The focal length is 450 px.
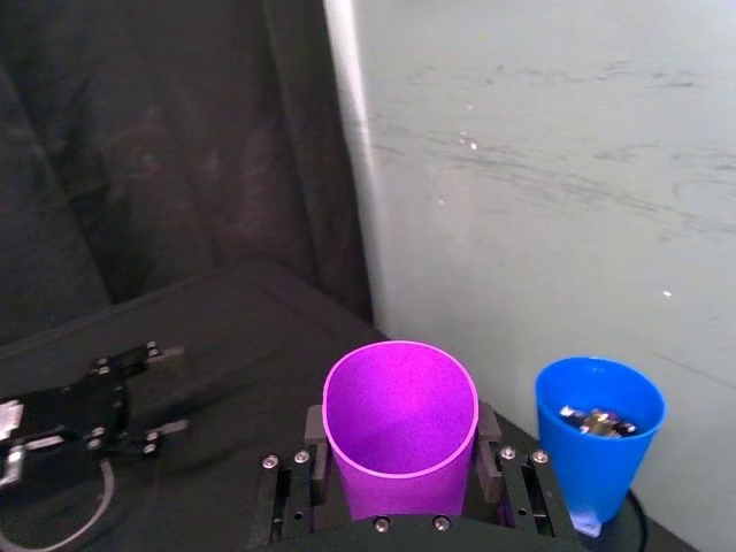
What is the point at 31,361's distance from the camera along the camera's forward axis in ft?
2.134

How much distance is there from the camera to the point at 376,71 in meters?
0.856

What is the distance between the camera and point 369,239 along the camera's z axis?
1090mm

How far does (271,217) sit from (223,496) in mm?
570

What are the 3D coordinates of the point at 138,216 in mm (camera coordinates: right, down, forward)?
(-394, -104, 776)

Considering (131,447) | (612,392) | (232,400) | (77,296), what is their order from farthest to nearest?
(77,296)
(232,400)
(131,447)
(612,392)

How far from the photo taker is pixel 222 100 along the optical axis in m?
0.761

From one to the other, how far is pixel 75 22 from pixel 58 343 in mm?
470

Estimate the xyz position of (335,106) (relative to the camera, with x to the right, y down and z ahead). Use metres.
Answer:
(-0.062, -0.334, 0.885)

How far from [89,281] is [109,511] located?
446 millimetres

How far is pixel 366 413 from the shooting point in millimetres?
173

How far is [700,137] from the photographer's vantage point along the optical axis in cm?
45.5

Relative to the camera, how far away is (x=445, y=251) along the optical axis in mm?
880

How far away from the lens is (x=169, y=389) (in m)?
0.562

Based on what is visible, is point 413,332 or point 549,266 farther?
point 413,332

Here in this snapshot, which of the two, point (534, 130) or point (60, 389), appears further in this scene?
point (534, 130)

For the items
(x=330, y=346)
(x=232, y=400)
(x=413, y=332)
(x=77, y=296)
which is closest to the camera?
(x=232, y=400)

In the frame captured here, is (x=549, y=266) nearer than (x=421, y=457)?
No

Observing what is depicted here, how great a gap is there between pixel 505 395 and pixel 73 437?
0.735m

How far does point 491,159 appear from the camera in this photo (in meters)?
0.698

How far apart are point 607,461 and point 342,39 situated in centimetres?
86.1

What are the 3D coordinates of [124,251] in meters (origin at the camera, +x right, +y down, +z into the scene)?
(-0.420, -0.044, 0.780)

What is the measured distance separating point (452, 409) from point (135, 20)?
2.497ft
